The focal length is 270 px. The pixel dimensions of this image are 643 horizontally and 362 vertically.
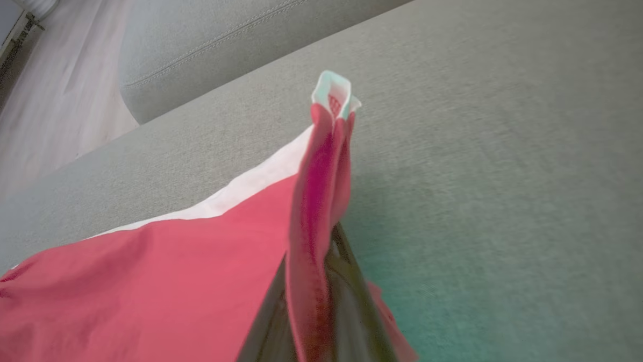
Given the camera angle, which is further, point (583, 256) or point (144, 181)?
point (144, 181)

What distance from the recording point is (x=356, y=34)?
24.5 centimetres

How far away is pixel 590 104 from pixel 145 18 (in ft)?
2.046

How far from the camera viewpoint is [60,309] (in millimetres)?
159

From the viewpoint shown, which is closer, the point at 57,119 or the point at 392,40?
the point at 392,40

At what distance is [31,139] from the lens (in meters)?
1.377

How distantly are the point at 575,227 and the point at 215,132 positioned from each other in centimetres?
26.1

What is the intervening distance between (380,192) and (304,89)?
120mm

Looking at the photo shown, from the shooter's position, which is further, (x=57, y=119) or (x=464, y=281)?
(x=57, y=119)

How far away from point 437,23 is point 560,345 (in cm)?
22.6

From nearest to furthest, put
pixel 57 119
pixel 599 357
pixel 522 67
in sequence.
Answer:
pixel 599 357
pixel 522 67
pixel 57 119

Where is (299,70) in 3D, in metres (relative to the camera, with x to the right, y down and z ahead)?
(-0.020, -0.099, 0.247)

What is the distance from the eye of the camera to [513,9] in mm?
202

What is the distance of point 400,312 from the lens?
0.435 feet

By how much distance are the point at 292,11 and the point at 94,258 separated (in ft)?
1.257

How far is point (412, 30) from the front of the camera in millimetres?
224

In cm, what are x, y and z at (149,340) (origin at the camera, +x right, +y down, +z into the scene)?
(-9.4, 8.6, 13.3)

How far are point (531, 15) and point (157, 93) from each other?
1.671 ft

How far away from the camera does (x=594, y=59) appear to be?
0.163 meters

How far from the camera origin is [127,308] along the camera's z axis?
0.490ft

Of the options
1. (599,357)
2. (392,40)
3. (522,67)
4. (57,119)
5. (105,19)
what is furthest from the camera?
(105,19)

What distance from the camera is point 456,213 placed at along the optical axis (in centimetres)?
14.5

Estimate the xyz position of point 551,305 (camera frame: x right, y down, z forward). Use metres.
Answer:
(0.106, 0.057, 0.115)
